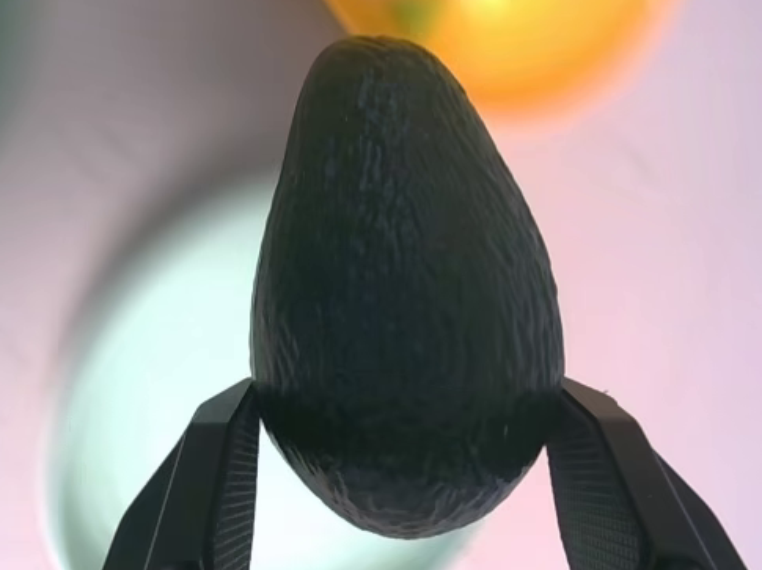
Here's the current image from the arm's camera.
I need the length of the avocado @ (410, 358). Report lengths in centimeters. 8.8 centimeters.
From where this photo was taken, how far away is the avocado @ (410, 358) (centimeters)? 9.4 centimeters.
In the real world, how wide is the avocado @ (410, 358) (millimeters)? 51 millimeters.
